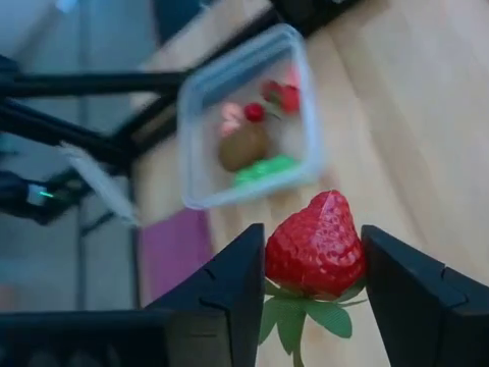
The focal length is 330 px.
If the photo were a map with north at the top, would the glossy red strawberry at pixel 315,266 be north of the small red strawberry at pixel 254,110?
No

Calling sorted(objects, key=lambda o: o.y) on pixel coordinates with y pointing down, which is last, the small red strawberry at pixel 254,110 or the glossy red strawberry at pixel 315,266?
The glossy red strawberry

